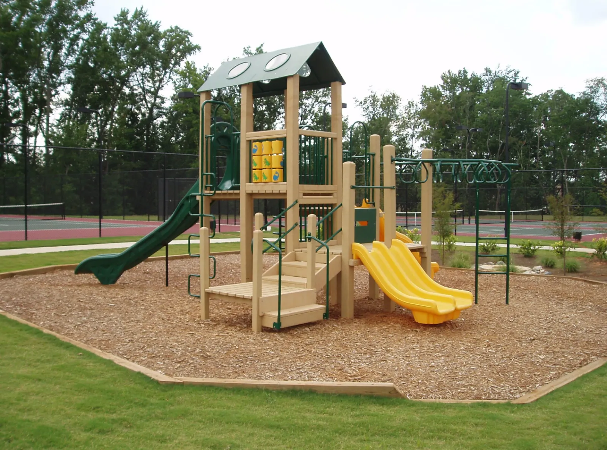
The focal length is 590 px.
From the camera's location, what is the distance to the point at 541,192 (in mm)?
44375

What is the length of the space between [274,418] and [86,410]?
1423mm

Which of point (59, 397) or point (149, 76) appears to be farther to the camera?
point (149, 76)

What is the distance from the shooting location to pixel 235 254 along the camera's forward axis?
15977 mm

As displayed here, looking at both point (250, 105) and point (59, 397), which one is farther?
point (250, 105)

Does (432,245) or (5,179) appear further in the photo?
(5,179)

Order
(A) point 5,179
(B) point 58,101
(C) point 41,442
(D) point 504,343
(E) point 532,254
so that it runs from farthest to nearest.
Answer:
(B) point 58,101 → (A) point 5,179 → (E) point 532,254 → (D) point 504,343 → (C) point 41,442

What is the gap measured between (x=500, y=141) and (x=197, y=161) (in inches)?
1161

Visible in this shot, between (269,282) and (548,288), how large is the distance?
5.66 meters

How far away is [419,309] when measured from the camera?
24.8ft

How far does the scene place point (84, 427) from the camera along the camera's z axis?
4156mm

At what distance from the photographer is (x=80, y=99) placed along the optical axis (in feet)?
169

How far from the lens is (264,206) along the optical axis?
1870 centimetres

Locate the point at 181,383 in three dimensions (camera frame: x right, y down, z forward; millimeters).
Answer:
(-1047, 1362, 5090)

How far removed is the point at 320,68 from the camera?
31.7 ft

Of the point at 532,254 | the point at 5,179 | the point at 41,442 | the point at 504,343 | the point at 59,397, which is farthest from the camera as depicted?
the point at 5,179

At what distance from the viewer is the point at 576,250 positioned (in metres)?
17.9

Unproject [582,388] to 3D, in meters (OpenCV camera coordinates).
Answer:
(2.54, 1.48, 5.37)

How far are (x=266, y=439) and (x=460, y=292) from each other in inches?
187

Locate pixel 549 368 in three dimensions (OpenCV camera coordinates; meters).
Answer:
(2.51, 1.46, 6.04)

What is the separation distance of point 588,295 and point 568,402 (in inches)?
242

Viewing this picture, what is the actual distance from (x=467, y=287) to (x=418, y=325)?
3.47m

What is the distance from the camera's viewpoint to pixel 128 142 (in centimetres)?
5038
